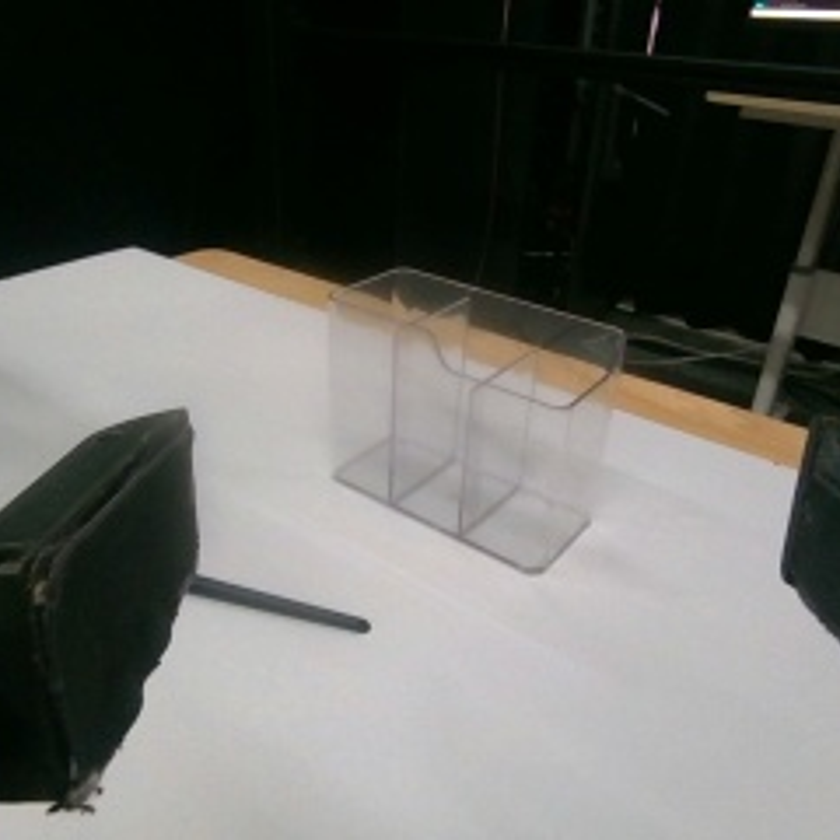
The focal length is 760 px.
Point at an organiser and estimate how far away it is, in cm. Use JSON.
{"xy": [470, 411], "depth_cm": 32.6}
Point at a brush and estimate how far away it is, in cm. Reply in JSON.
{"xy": [278, 607], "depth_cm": 31.5}
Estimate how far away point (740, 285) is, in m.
2.12
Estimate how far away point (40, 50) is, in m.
1.09
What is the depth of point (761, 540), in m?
0.37
